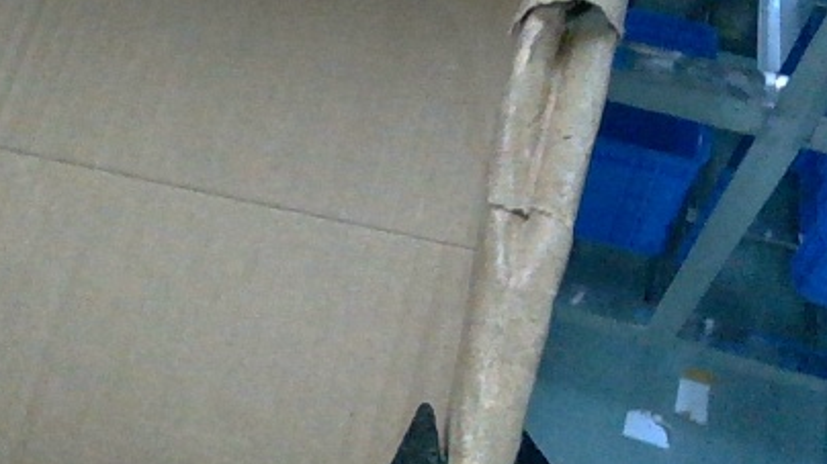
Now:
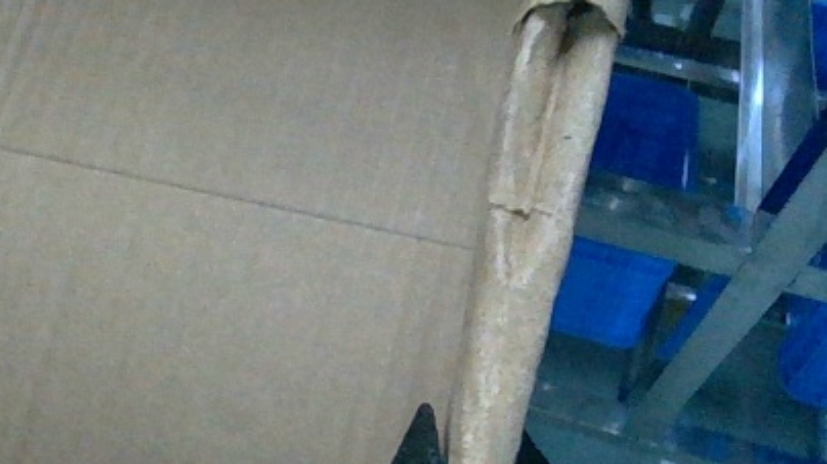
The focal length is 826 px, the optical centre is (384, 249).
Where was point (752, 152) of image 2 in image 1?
[772, 43]
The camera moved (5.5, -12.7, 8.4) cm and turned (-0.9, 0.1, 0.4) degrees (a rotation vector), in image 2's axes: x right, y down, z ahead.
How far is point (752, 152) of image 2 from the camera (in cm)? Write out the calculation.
Match in image 1: (772, 43)
Lens distortion: small
With the camera's turn undone = (772, 43) rotated by (0.9, -0.1, -0.4) degrees = (770, 27)
Shift in y = 27 - 152 = -125 px
Pixels from centre = 27 - 249 = -222 px
Depth = (focal length * move down - pixels from centre * move ahead) / shift = (826 * (-12.7) - (-222) * 8.4) / (-125) = (-10490.2 - (-1864.8)) / (-125) = -8625.4 / (-125) = 69.0 cm
